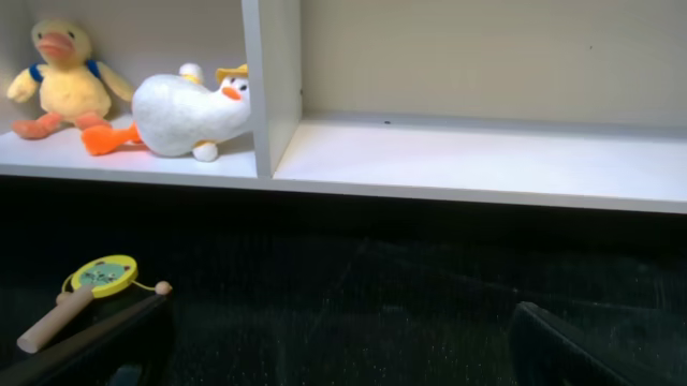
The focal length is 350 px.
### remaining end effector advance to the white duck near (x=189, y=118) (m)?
I'd say 0.232m.

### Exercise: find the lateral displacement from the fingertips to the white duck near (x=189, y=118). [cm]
Probably 14.0cm to the left.

